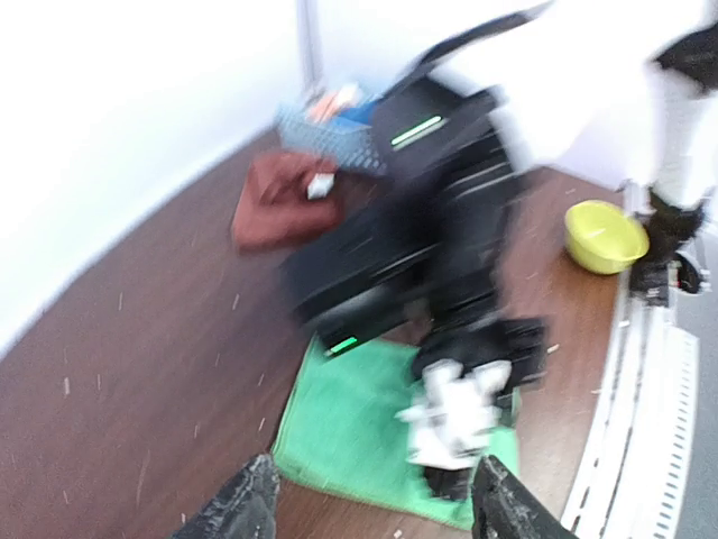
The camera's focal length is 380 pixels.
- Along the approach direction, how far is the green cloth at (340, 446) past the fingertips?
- about 164 mm
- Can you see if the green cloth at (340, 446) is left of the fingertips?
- yes
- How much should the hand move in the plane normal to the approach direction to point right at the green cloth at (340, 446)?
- left 28 mm, then down 179 mm
